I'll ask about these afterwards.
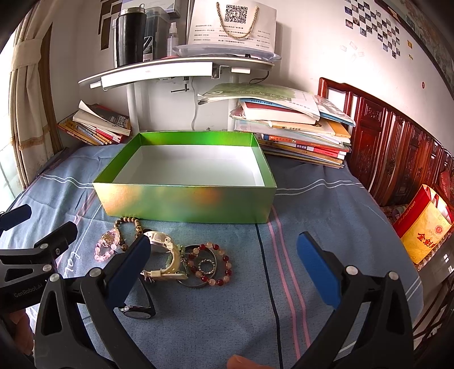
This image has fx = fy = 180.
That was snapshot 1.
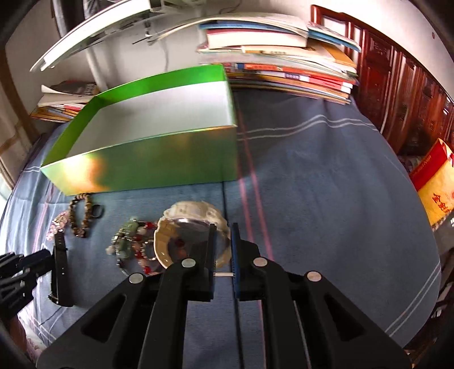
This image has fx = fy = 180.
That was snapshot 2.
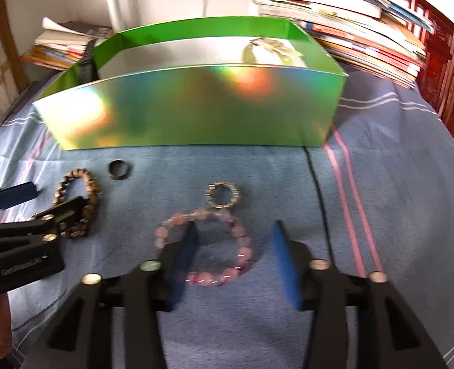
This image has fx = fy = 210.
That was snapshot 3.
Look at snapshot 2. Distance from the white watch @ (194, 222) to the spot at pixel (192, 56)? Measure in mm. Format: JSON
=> {"answer_mm": 522}
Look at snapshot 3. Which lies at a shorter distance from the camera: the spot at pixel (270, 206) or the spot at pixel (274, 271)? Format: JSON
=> {"answer": "spot at pixel (274, 271)"}
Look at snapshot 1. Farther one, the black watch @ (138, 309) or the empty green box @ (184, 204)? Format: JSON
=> {"answer": "empty green box"}
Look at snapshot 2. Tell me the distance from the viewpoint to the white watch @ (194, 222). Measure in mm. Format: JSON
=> {"answer_mm": 124}
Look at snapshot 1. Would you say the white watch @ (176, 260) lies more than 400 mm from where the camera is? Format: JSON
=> {"answer": false}
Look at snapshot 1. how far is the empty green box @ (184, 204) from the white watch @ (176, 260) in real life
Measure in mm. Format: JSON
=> {"answer_mm": 80}
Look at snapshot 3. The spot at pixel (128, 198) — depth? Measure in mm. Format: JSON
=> {"answer_mm": 147}
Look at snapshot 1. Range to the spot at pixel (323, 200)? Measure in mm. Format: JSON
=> {"answer_mm": 307}
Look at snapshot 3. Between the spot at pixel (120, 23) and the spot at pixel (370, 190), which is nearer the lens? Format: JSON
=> {"answer": "spot at pixel (370, 190)"}
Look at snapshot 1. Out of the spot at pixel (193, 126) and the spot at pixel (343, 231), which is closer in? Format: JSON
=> {"answer": "spot at pixel (343, 231)"}
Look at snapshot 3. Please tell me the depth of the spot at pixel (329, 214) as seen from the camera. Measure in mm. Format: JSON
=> {"answer_mm": 131}
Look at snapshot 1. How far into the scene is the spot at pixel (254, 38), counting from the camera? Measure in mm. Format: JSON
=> {"answer_mm": 344}
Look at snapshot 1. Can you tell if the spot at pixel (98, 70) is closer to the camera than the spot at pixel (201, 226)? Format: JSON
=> {"answer": false}
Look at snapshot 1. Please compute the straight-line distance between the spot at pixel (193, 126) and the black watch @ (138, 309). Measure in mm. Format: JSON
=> {"answer_mm": 602}
